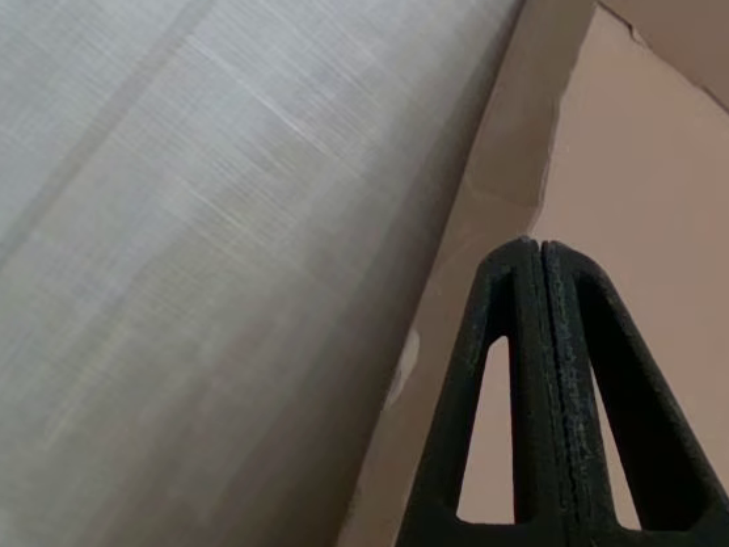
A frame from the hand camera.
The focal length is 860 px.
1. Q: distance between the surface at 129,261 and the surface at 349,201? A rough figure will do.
6 cm
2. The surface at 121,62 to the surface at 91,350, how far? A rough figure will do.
10 cm
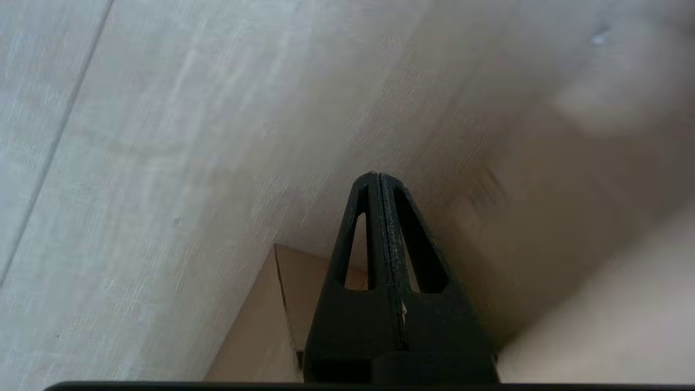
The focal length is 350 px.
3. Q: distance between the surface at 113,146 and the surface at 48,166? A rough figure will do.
4 cm
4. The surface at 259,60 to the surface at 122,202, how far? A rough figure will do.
14 cm
